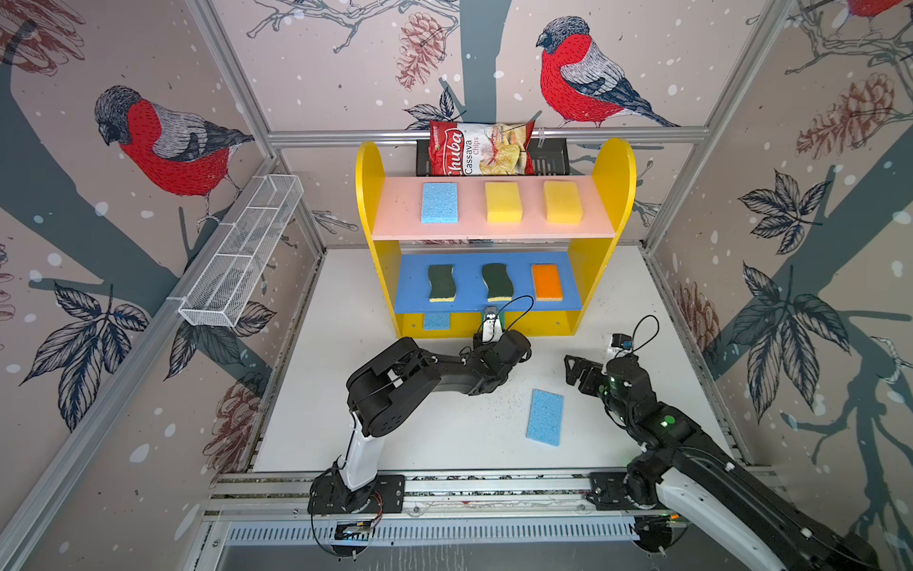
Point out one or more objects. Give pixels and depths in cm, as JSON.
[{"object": "orange sponge", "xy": [547, 279], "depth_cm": 93.3}, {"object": "yellow shelf with coloured boards", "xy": [443, 251], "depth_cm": 126.1}, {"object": "black wire basket", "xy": [549, 152], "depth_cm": 95.6}, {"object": "red cassava chips bag", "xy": [456, 149], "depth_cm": 88.9}]
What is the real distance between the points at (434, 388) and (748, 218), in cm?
82.6
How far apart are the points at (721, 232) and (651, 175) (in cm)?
26.3
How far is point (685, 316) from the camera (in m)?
1.078
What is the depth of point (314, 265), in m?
1.246
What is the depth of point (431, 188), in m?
0.766
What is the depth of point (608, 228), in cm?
70.5
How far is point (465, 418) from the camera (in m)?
0.855
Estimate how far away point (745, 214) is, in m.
0.820
